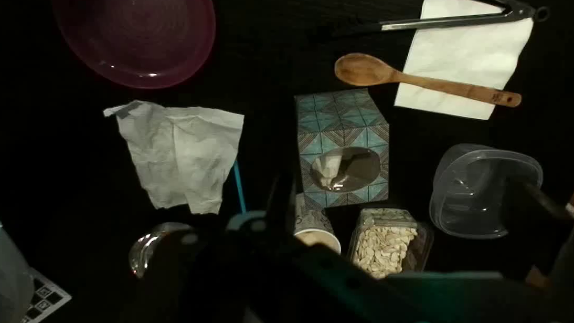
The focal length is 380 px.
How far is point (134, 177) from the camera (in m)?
0.598
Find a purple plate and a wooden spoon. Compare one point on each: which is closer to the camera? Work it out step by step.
Purple plate: pixel (143, 17), depth ~ 48.9 cm
Wooden spoon: pixel (364, 69), depth ~ 55.1 cm
Depths: 48.9 < 55.1
Answer: purple plate
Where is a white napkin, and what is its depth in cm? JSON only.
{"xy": [462, 53], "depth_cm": 56.1}
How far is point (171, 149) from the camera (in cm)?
57.8
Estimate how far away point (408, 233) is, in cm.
67.4
